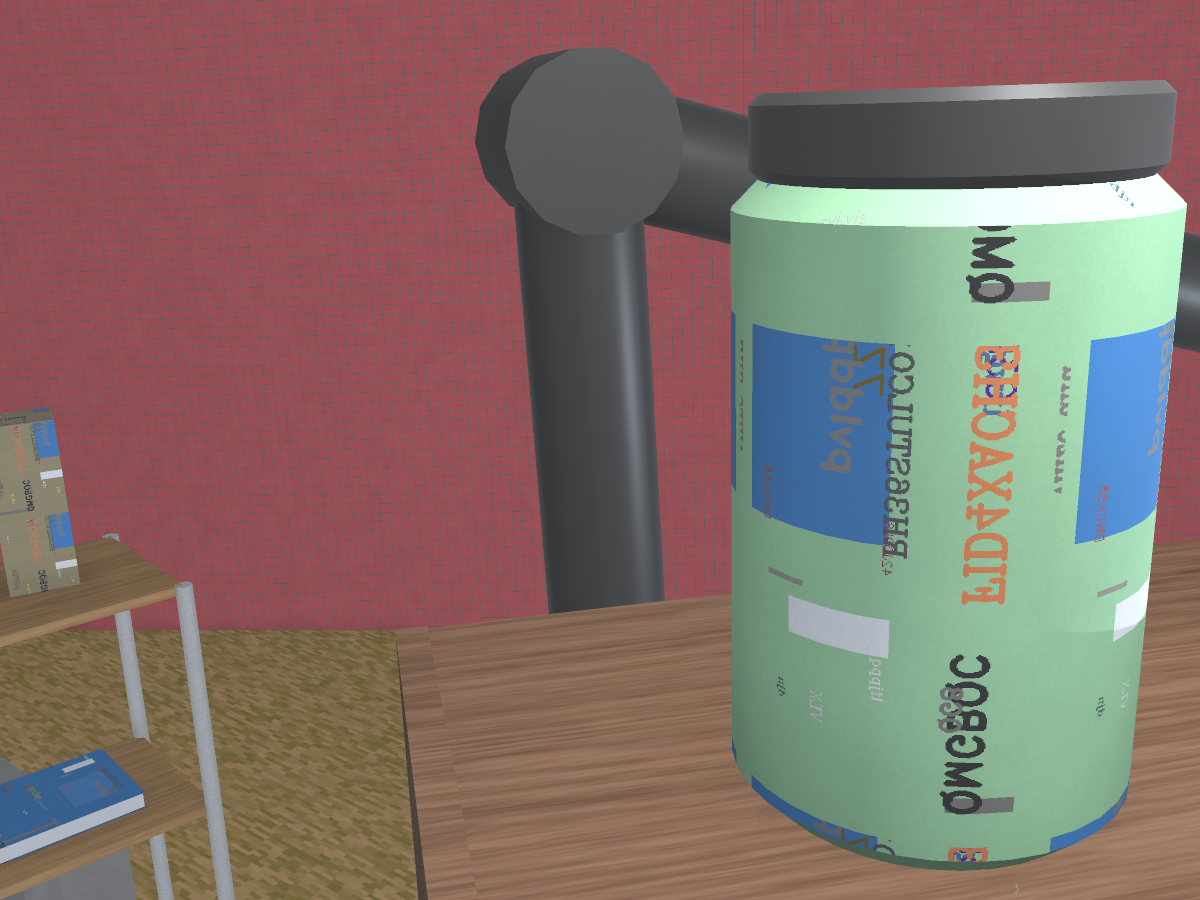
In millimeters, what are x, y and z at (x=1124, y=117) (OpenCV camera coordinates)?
(79, -50, 183)

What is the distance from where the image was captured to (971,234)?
7.14 inches

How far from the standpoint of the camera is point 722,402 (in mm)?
3599

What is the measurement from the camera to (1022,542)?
0.194 metres

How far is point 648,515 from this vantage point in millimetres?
480

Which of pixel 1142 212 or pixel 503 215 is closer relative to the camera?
pixel 1142 212

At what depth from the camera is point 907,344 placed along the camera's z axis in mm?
188

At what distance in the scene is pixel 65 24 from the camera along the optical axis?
11.245ft

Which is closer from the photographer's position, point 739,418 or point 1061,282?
point 1061,282

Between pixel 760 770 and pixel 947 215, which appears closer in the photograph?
pixel 947 215

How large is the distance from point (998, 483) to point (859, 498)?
0.022 m

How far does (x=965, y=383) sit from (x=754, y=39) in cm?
333.3

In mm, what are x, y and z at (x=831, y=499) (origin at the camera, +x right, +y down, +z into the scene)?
(38, 8, 202)

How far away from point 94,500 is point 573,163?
3.767m

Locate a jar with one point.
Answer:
(948,458)

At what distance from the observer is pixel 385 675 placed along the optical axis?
11.729ft

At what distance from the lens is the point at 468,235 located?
11.528ft
